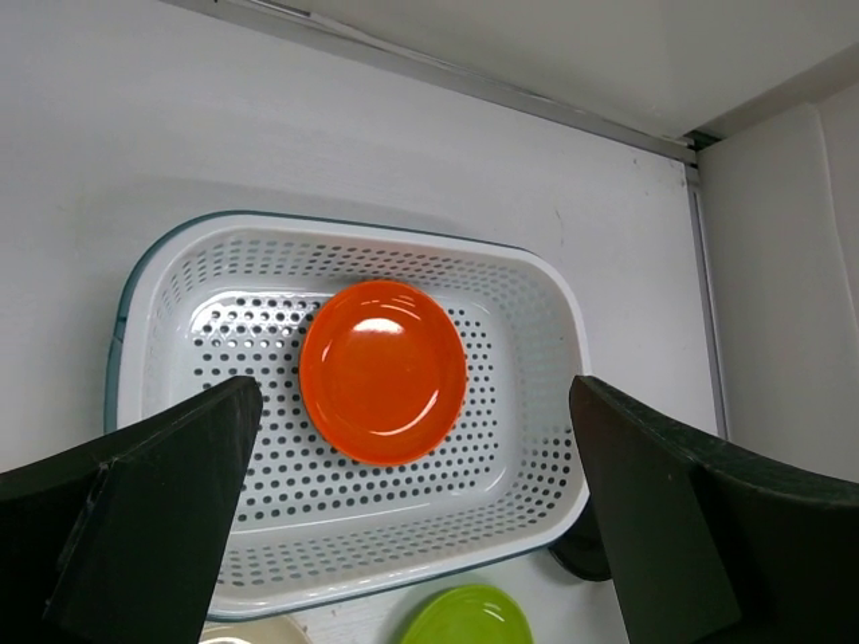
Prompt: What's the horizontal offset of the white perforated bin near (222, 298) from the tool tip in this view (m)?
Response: 0.153 metres to the left

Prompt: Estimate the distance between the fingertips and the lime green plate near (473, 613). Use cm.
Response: 39.3 centimetres

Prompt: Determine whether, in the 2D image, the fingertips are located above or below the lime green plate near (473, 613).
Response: above

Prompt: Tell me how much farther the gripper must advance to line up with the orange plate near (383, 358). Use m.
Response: 0.176 metres

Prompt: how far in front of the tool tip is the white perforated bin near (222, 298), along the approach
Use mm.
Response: 186 millimetres

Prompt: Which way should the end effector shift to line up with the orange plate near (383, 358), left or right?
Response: left

